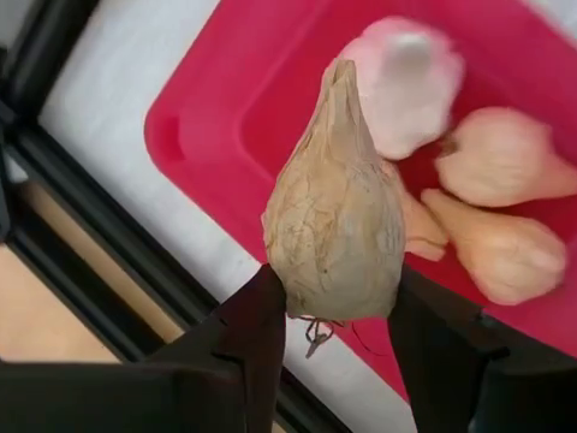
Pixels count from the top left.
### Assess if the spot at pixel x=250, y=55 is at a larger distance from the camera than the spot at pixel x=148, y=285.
No.

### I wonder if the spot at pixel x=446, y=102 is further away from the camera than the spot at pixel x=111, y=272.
No.

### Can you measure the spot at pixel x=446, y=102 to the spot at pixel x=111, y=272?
22.8 centimetres.

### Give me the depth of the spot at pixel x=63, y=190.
24.5 centimetres.

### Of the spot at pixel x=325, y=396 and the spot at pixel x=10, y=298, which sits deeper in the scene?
The spot at pixel x=10, y=298.

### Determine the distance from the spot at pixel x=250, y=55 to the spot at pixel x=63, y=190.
14.8 centimetres.

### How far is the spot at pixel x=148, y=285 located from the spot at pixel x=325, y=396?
12.9 centimetres.

